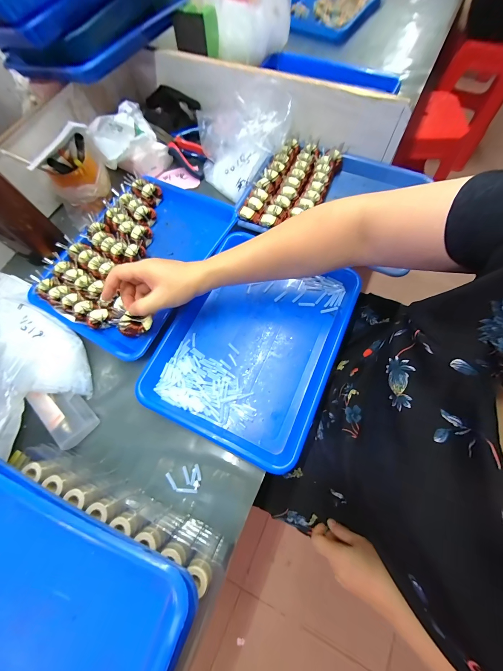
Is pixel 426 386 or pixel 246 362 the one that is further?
pixel 246 362

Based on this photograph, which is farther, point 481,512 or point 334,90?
point 334,90

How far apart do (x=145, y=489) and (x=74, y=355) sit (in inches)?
8.61

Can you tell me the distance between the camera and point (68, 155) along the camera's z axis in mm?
431

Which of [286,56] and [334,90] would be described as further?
[286,56]

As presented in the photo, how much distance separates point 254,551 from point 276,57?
1.452 meters

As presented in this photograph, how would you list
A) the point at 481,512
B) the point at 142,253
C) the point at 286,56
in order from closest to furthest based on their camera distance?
the point at 481,512 < the point at 142,253 < the point at 286,56

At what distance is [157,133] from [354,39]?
62.6 centimetres

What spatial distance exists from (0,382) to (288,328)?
38.8cm

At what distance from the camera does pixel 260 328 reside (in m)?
0.412

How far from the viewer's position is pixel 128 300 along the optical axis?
361 mm

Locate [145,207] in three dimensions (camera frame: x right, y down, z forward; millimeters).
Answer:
(-197, -238, 463)

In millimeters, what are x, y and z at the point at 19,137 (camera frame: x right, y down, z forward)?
(-386, -329, 415)

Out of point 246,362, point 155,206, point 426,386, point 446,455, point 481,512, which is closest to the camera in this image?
point 481,512

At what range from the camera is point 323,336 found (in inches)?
15.81

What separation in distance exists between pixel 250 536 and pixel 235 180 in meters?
1.085

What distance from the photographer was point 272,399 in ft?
1.220

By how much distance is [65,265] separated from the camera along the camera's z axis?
0.422m

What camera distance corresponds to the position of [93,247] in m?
0.446

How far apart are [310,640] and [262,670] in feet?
0.571

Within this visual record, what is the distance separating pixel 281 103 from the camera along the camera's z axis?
1.561ft

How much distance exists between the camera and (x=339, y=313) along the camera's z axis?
0.412m

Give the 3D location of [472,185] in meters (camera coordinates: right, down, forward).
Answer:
(0.190, -0.129, 0.214)
